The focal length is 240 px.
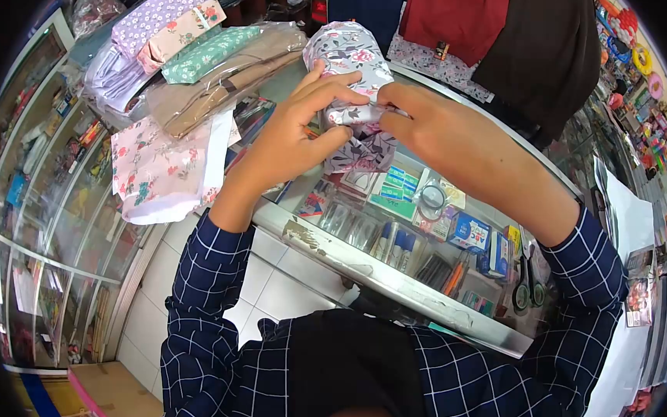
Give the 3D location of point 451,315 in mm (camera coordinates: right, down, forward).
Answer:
(132, 118, 222)

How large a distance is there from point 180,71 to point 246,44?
0.132 m

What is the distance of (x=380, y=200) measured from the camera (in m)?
0.488

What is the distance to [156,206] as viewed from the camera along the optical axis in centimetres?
25.8

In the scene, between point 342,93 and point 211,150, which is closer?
point 342,93

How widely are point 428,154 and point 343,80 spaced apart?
12.7 centimetres

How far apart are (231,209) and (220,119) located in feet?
0.580

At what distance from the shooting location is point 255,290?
3.988 feet

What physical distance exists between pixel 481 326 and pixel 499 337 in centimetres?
3.9

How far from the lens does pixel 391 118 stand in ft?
0.546

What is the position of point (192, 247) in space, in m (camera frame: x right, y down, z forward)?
(-0.155, 0.040, 0.226)

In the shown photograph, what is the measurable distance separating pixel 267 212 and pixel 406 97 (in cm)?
18.6

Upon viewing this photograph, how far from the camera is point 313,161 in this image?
0.657 ft

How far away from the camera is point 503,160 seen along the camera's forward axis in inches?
4.91

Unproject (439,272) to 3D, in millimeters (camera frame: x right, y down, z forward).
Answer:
(216, 129, 440)

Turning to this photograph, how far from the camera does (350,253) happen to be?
9.66 inches

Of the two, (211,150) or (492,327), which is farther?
(211,150)

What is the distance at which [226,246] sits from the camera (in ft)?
0.760

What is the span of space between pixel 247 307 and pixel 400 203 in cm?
107.2

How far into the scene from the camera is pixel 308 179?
28.9 centimetres
